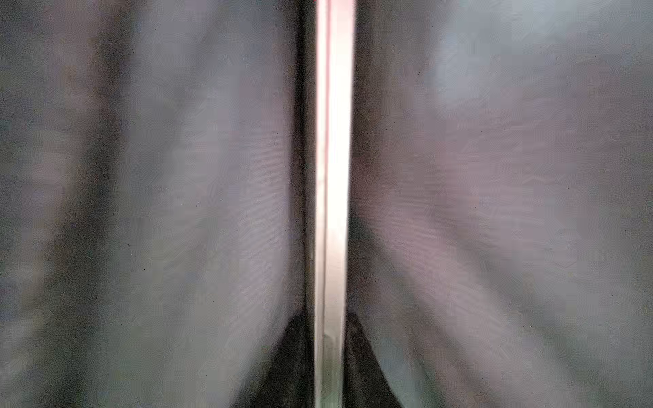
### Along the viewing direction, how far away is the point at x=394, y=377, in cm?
Somewhere near 10.6 centimeters.

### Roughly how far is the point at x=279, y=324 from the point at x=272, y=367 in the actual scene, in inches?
They're about 0.5 inches apart.

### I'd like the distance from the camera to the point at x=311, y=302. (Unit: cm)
It's about 8.0 centimeters away.

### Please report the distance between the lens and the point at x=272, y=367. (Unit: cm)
Depth: 6.8 centimeters.

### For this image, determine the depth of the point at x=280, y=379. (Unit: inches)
It's 2.5 inches away.

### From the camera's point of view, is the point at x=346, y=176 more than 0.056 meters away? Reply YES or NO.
YES

